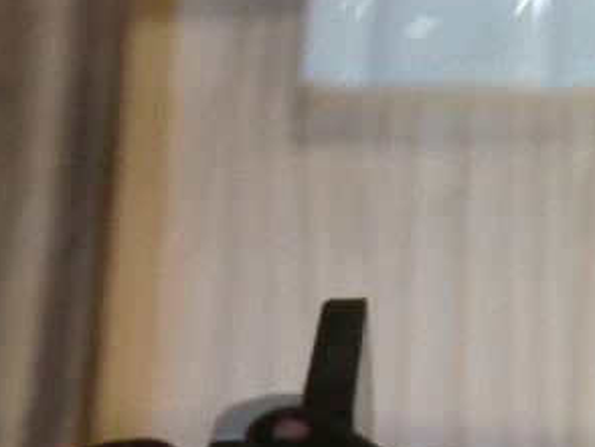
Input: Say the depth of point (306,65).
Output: ~40.8 cm
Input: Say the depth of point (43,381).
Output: ~31.2 cm
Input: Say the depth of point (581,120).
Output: ~40.0 cm
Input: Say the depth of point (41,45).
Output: ~33.0 cm
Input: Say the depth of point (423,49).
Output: ~40.0 cm
